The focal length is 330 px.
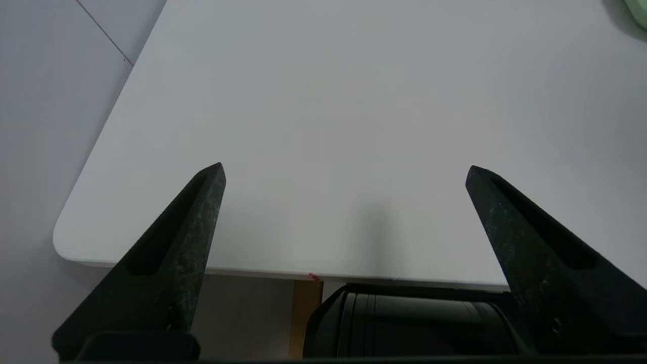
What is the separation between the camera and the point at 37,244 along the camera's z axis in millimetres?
234

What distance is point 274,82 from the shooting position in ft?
0.899

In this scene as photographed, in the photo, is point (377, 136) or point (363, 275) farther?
point (377, 136)

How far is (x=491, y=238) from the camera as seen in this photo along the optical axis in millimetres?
108

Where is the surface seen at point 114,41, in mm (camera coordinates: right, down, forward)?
(-196, -135, 305)

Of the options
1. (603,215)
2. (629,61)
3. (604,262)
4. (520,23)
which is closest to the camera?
(604,262)

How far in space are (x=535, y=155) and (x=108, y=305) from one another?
228 mm

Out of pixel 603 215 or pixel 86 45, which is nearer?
pixel 603 215

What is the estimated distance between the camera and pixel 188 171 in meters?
0.244

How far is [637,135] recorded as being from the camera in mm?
198

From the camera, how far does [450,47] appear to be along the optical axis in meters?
0.259

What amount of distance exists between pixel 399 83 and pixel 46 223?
285mm

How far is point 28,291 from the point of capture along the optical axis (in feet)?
0.746

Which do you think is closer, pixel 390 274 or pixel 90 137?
pixel 390 274

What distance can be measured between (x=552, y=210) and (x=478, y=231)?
0.144ft

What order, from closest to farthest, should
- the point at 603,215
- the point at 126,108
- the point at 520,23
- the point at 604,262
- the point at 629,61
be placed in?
the point at 604,262
the point at 603,215
the point at 629,61
the point at 520,23
the point at 126,108

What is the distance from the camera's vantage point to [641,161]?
19.0 centimetres

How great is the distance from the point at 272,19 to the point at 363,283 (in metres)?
0.262

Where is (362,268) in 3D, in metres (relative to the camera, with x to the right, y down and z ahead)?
(0.023, 0.048, 0.188)

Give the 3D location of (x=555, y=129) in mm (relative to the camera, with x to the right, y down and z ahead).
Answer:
(151, -35, 209)

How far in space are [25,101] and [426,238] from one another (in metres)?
0.288

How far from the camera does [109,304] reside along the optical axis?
6.6cm

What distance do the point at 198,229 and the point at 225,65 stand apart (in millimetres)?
241
